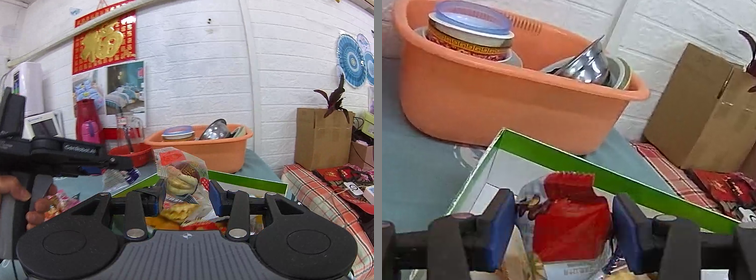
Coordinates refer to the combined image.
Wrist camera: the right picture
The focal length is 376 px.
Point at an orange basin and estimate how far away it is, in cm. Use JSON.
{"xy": [505, 90], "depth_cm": 37.0}
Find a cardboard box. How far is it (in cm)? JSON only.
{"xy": [706, 110], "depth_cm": 73.1}
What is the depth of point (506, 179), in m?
0.356
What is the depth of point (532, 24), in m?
0.600
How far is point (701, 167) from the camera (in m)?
0.797
